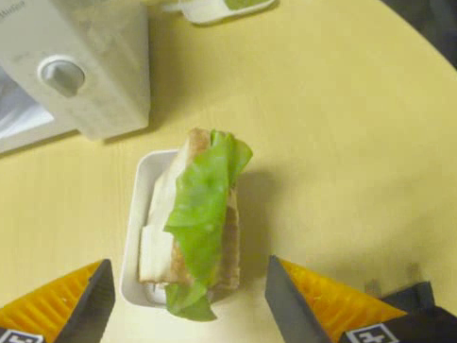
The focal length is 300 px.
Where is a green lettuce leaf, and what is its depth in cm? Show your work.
Position in the image: (195, 222)
Edge pixels: (169, 217), (222, 229)
Size in pixels = sqrt((222 - 169)^2 + (229 - 217)^2) = 54 px
Physical size ≈ 2.8 cm
Distance = focal length * physical size / size in pixels = 300 * 2.8 / 54 = 15.6 cm
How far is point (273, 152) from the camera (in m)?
0.295
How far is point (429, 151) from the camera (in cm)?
23.3
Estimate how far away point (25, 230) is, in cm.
34.0
